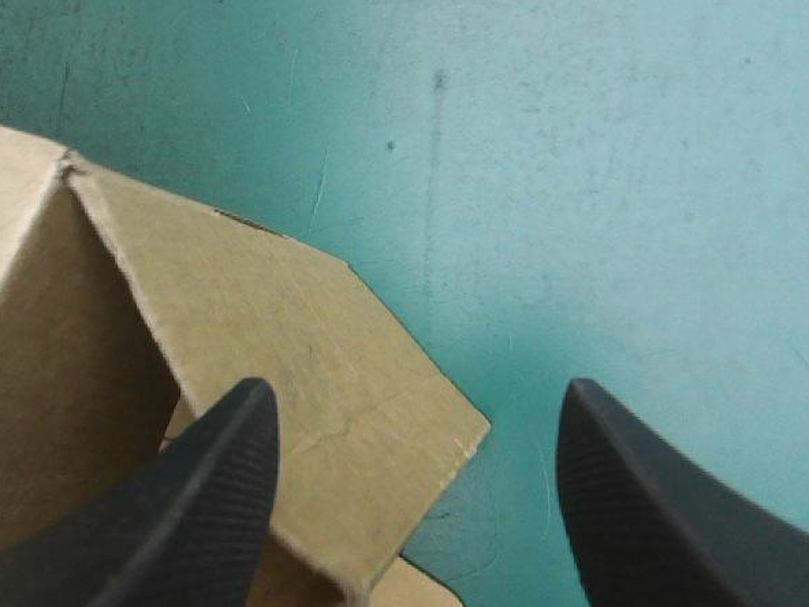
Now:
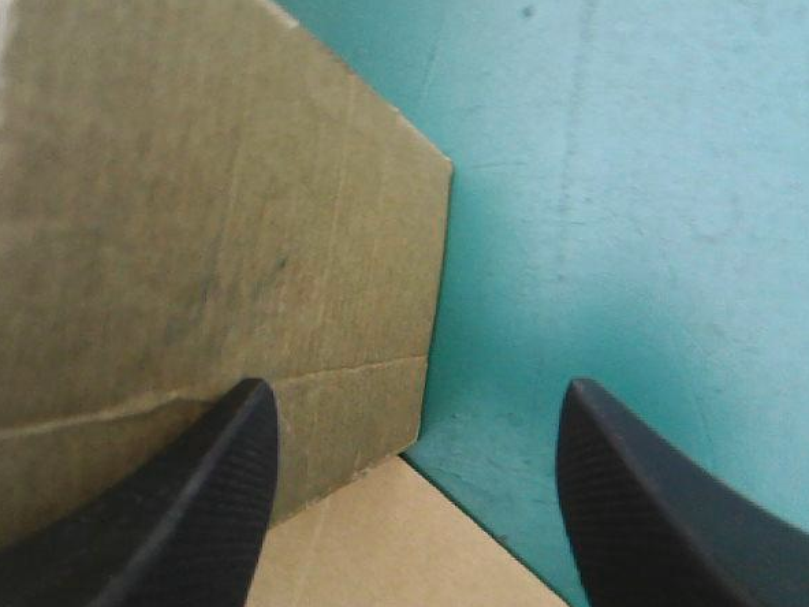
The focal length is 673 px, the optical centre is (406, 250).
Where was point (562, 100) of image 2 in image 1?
[420, 211]
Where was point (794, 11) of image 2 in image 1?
[574, 143]
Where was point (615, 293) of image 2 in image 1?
[470, 353]
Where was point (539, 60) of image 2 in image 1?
[401, 181]
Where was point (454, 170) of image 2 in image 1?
[349, 266]
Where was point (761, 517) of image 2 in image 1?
on the gripper
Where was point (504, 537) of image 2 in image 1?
[403, 552]
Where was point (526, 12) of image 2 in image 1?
[390, 146]
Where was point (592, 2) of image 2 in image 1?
[436, 137]
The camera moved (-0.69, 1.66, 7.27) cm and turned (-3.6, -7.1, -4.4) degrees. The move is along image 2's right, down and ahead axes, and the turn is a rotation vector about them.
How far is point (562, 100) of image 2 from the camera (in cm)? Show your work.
Match in image 1: (420, 211)
Lens distortion: small
Without the rotation = (420, 211) rotated by (3.6, 7.1, 4.4) degrees = (509, 172)
Disparity in y = 172 - 100 = 72 px
Pixels from centre = 172 - 250 = -78 px
Depth = (focal length * move down - pixels from centre * move ahead) / disparity = (673 * 1.66 - (-78) * 7.27) / 72 = (1117.18 - (-567.06)) / 72 = 1684.24 / 72 = 23.4 cm
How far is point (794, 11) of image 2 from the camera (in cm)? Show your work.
Match in image 1: (574, 143)
Lens distortion: small
Without the rotation = (574, 143) rotated by (3.6, 7.1, 4.4) degrees = (678, 111)
Disparity in x = 678 - 794 = -116 px
Pixels from centre = 678 - 406 = 272 px
Depth = (focal length * move right - pixels from centre * move ahead) / disparity = (673 * (-0.69) - 272 * 7.27) / (-116) = (-464.37 - 1977.44) / (-116) = -2441.81 / (-116) = 21.1 cm
